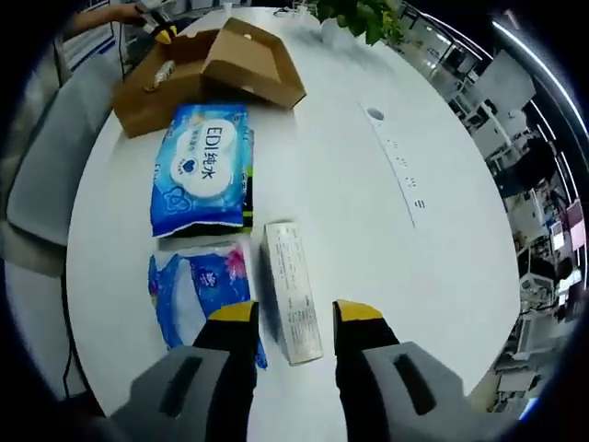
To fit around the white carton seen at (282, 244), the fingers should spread 0.03m.
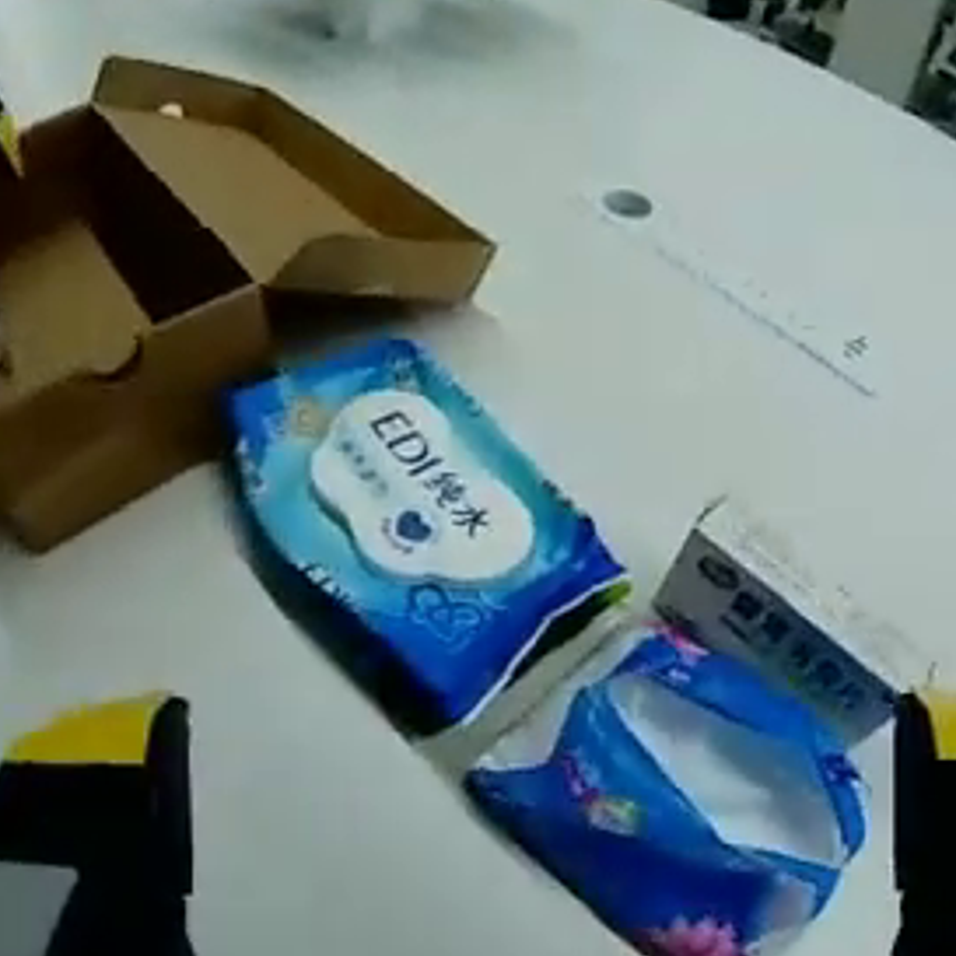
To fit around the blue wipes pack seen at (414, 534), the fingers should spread 0.12m.
